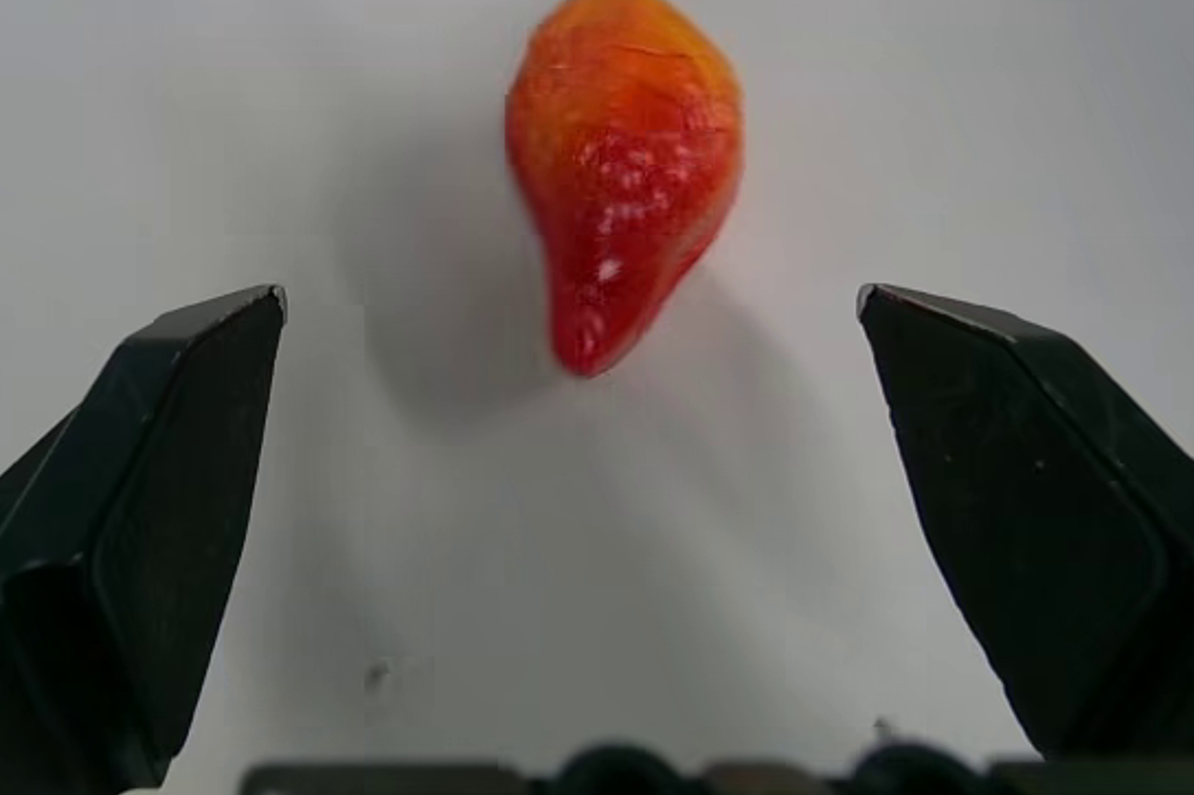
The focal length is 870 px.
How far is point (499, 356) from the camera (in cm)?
17.2
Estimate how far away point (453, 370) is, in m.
0.17
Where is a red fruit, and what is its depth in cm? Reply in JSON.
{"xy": [628, 163], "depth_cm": 14.5}
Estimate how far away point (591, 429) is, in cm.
16.4
